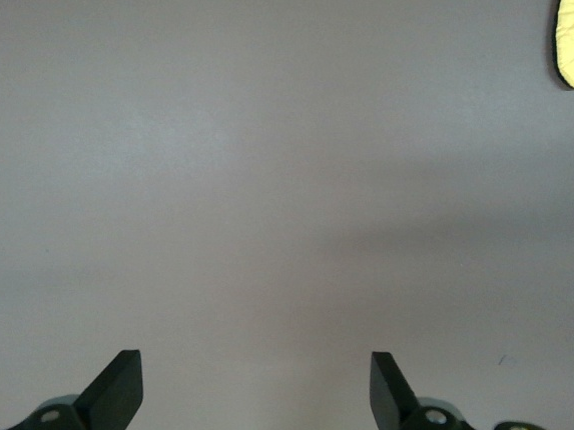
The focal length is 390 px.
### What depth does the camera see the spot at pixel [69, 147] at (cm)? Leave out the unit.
58.0

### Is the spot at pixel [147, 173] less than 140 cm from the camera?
Yes.

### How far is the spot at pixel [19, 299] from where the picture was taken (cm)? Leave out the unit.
61.9

